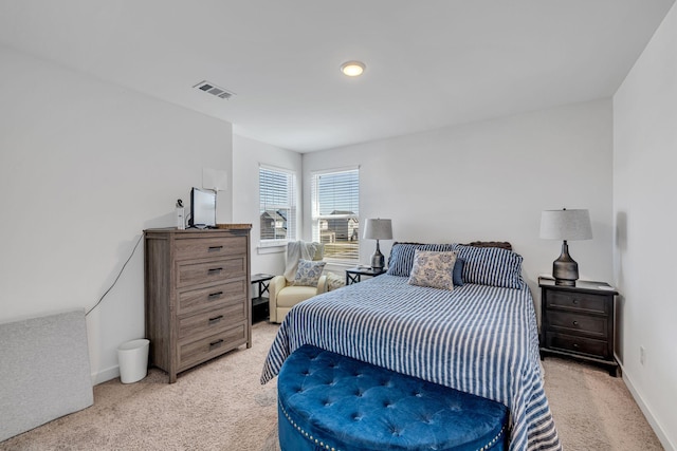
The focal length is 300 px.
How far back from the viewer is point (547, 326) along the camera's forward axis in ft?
9.37

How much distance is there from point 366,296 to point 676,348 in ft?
5.97

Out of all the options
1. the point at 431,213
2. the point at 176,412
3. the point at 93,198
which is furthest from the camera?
the point at 431,213

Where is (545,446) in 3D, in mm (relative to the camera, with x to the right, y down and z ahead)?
(940, 1005, 1379)

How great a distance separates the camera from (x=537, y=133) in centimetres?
327

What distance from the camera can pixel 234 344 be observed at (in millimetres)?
3061

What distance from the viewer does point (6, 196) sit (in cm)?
208

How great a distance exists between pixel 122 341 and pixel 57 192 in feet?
4.39

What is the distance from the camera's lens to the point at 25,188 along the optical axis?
2164 millimetres

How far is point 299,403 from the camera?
4.78 ft

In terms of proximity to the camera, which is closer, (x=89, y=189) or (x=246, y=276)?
(x=89, y=189)

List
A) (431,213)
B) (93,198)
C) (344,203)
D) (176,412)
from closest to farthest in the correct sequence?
(176,412)
(93,198)
(431,213)
(344,203)

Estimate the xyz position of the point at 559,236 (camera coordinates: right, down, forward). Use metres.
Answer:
(2.00, 0.10, 2.75)

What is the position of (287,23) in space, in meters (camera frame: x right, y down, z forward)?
(-0.31, -1.22, 1.83)

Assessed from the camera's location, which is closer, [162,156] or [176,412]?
[176,412]

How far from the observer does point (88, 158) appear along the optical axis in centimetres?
246

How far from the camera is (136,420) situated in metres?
2.03

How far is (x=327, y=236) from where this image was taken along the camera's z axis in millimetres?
4961

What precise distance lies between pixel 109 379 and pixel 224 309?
1.03 meters

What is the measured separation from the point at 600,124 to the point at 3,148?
4957 mm

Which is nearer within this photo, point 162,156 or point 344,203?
point 162,156

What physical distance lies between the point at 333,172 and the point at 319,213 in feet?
2.34

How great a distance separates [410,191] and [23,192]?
3.77 m
